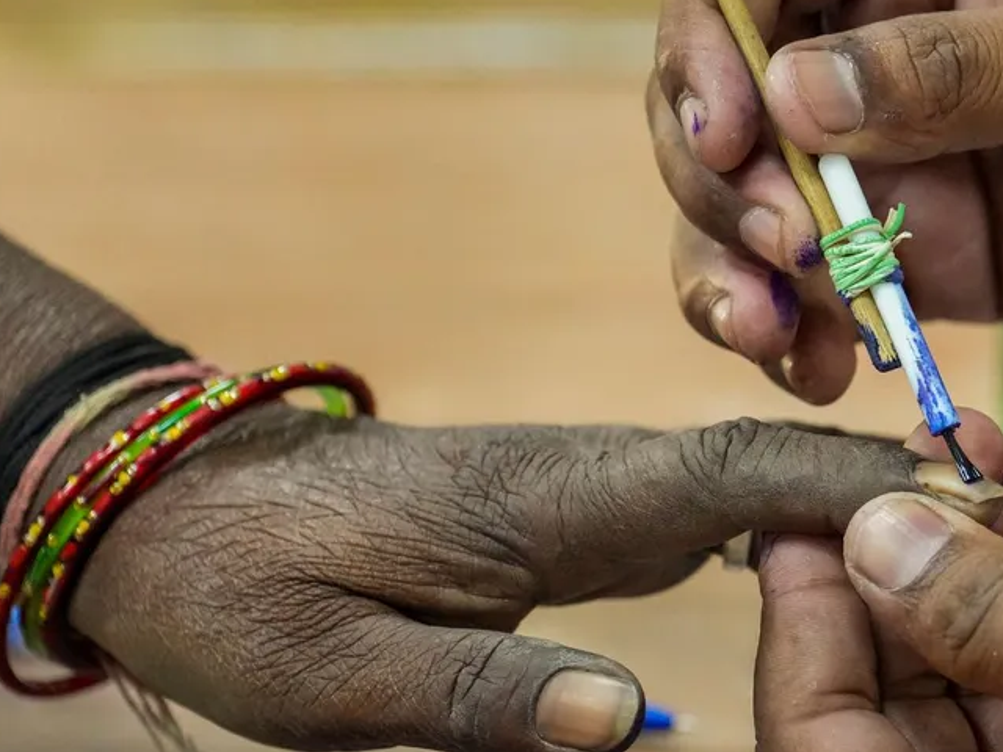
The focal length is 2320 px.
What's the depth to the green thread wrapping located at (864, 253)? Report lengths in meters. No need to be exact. around 0.35 meters
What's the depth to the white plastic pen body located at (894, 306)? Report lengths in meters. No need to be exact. around 0.35 meters
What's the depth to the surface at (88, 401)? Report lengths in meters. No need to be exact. around 0.39 meters
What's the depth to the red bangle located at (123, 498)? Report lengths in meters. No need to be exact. around 0.37 meters
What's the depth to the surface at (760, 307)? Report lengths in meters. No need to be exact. around 0.40 meters
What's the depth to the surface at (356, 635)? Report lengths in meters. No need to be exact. around 0.36 meters
